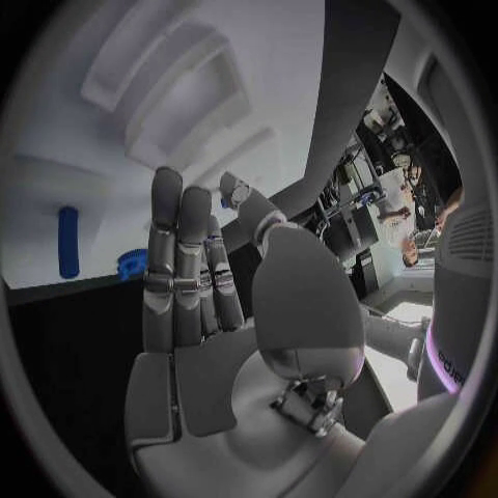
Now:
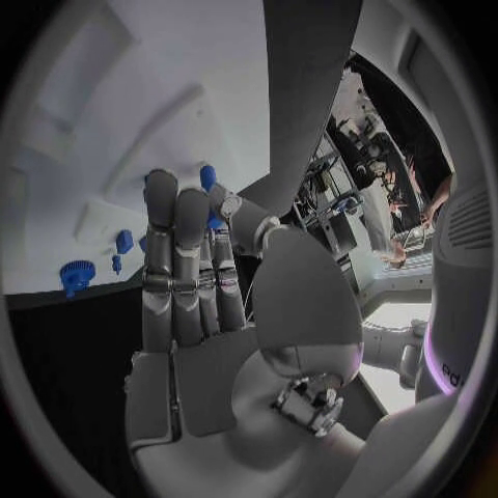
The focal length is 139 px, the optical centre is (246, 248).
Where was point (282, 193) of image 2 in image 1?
[311, 190]
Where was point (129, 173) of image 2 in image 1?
[205, 182]
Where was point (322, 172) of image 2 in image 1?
[345, 164]
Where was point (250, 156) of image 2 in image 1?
[292, 167]
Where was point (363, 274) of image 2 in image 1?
[383, 270]
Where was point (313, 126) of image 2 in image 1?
[343, 140]
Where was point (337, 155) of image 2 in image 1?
[361, 147]
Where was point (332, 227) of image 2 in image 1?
[354, 221]
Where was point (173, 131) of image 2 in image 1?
[246, 154]
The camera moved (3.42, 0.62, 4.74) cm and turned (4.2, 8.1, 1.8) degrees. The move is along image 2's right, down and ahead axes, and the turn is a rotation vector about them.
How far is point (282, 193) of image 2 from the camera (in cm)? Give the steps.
In image 1: (311, 190)
Lens distortion: too large to triangulate
Depth ≈ 35.6 cm
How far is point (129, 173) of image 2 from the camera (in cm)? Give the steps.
In image 1: (205, 182)
Lens distortion: too large to triangulate
Depth ≈ 8.5 cm
